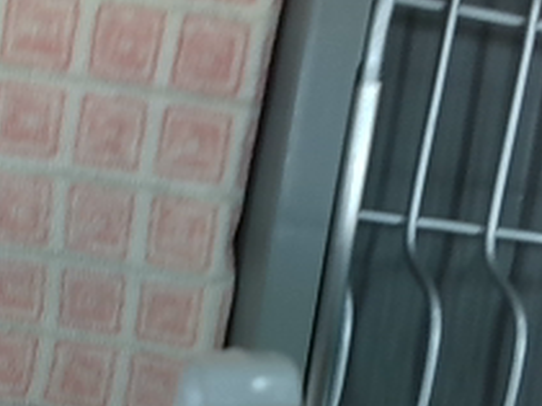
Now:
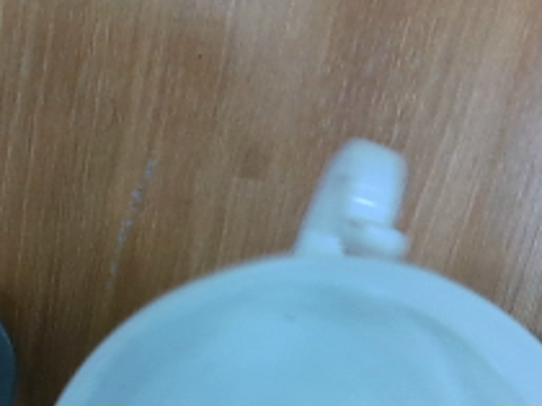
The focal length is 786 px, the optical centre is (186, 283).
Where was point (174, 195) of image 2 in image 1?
out of view
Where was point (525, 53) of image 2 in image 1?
out of view
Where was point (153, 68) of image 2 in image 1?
out of view
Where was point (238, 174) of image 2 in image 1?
out of view
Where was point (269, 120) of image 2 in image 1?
out of view
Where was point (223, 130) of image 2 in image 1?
out of view
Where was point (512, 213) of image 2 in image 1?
out of view
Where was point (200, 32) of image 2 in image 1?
out of view
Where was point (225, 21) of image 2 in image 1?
out of view
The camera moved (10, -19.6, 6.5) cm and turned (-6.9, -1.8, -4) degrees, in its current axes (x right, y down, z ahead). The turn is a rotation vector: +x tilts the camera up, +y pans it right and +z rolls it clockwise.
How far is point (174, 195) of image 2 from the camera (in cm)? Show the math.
In image 1: out of view, so can't triangulate
Depth by eye ≈ 21.0 cm
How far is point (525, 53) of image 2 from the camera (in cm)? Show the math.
In image 1: out of view, so can't triangulate
Depth by eye ≈ 21.1 cm
